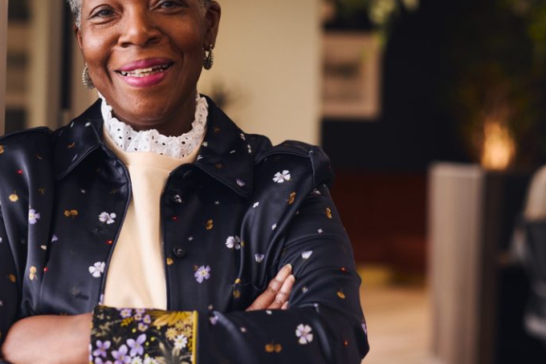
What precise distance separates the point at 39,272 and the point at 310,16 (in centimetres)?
631

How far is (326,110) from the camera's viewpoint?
35.0 ft

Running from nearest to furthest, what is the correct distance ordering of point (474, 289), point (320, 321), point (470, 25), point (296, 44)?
point (320, 321) → point (474, 289) → point (296, 44) → point (470, 25)

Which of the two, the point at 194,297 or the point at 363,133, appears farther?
the point at 363,133

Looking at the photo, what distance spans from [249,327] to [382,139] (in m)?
9.68

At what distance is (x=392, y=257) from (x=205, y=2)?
919 cm

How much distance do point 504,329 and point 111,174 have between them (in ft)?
14.6

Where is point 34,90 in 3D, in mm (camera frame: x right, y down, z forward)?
(-666, -257, 2577)

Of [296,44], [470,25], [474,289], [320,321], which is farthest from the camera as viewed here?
[470,25]

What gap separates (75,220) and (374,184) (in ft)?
32.4

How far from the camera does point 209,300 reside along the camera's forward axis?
1240 millimetres

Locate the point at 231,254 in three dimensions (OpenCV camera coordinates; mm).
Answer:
(-57, 100, 1278)

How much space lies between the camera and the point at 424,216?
11.1 meters

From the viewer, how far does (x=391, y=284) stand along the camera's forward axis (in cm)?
1010

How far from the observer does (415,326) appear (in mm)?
7535

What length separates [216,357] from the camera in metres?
1.09

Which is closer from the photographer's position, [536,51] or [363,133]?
[536,51]

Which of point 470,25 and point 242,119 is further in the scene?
point 470,25

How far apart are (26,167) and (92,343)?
0.30 meters

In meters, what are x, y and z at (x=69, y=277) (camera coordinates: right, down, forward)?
(-0.27, 0.13, 1.23)

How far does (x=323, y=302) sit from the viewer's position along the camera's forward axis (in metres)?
1.19

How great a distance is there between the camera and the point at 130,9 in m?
1.24

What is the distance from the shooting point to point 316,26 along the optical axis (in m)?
7.37
